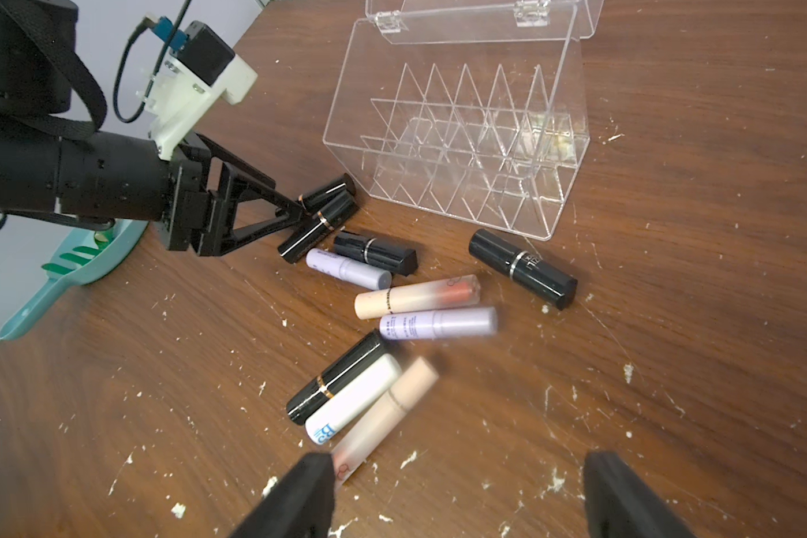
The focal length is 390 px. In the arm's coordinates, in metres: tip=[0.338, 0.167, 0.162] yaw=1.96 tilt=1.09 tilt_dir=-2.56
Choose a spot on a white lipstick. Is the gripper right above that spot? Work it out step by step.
White lipstick: at (354, 398)
Going straight down, the gripper lands at: (537, 502)
Gap right in the image ≈ -0.113 m
Gap up in the image ≈ 0.056 m
Image right, in the arm's axes = (cos(yaw), sin(yaw)) = (cos(1.96), sin(1.96)) = (-0.379, 0.925)
Image up, in the arm's axes = (-sin(yaw), cos(yaw)) = (-0.925, -0.379)
Move = gap right * image right + gap up * image up = -0.113 * (-0.379, 0.925) + 0.056 * (-0.925, -0.379) = (-0.009, -0.126) m
Goal = tip + move = (0.338, 0.167) + (-0.009, -0.126) = (0.329, 0.041) m
Distance to move = sqrt((-0.009)^2 + (-0.126)^2) = 0.126 m
Lined up (within 0.02 m)? 0.126 >= 0.02, so no
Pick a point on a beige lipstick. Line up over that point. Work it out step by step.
Beige lipstick: at (388, 414)
Going straight down, the gripper lands at: (537, 502)
Gap right in the image ≈ -0.088 m
Gap up in the image ≈ 0.045 m
Image right, in the arm's axes = (cos(yaw), sin(yaw)) = (cos(1.96), sin(1.96)) = (-0.379, 0.925)
Image up, in the arm's axes = (-sin(yaw), cos(yaw)) = (-0.925, -0.379)
Move = gap right * image right + gap up * image up = -0.088 * (-0.379, 0.925) + 0.045 * (-0.925, -0.379) = (-0.008, -0.098) m
Goal = tip + move = (0.338, 0.167) + (-0.008, -0.098) = (0.330, 0.069) m
Distance to move = sqrt((-0.008)^2 + (-0.098)^2) = 0.098 m
Lined up to begin with (within 0.02 m)? 0.098 >= 0.02, so no
